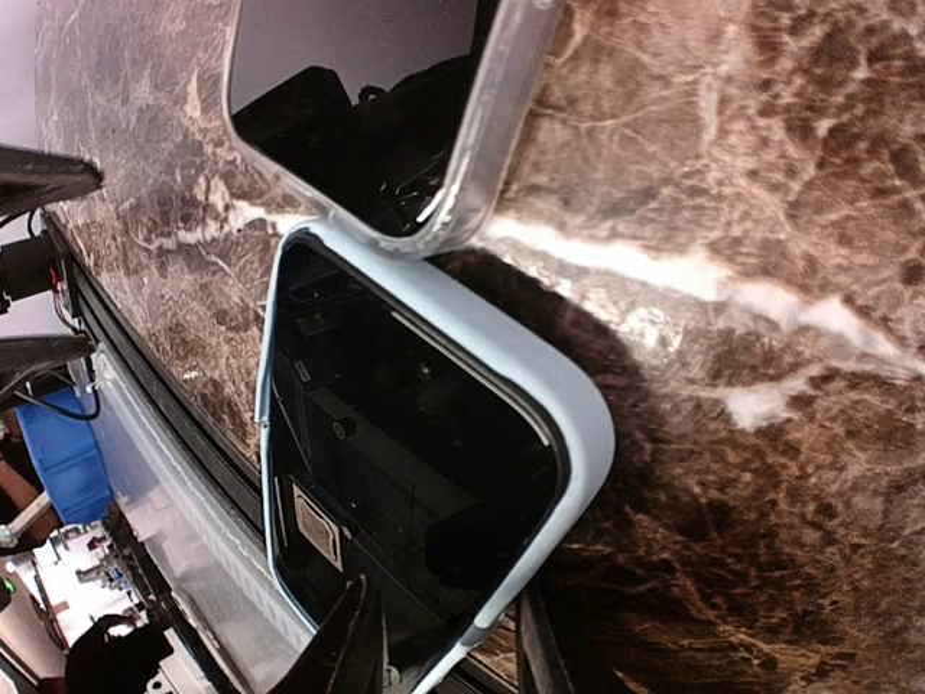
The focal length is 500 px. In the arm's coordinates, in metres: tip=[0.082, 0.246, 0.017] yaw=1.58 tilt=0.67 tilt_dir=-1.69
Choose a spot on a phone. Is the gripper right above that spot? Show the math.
Phone: pixel (438, 447)
Where the gripper would land: (450, 600)
Offset right in the picture ≈ -0.002 m
Offset up in the picture ≈ 0.039 m
Picture right, in the arm's axes = (cos(yaw), sin(yaw)) = (cos(1.58), sin(1.58)) = (-0.009, 1.000)
Picture up, in the arm's axes = (-sin(yaw), cos(yaw)) = (-1.000, -0.009)
Move = offset right × picture right + offset up × picture up = -0.002 × (-0.009, 1.000) + 0.039 × (-1.000, -0.009) = (-0.039, -0.002) m
Target = tip + move = (0.082, 0.246) + (-0.039, -0.002) = (0.043, 0.244) m
Length of the move = √((-0.039)² + (-0.002)²) = 0.039 m
Lined up (within 0.02 m)? 0.039 ≥ 0.02, so no
